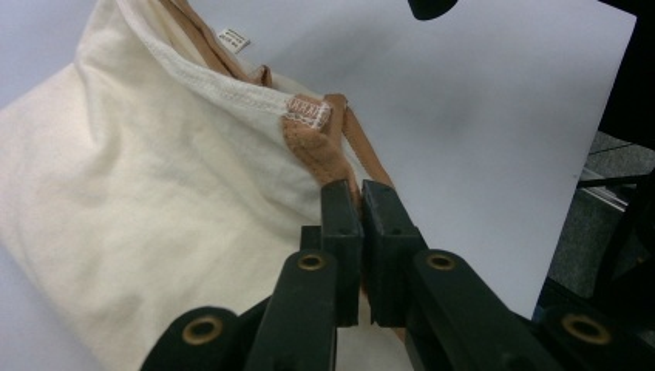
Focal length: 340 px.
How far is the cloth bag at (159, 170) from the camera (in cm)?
15.4
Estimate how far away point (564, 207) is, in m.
0.182
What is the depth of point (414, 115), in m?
0.202
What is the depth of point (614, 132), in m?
0.916
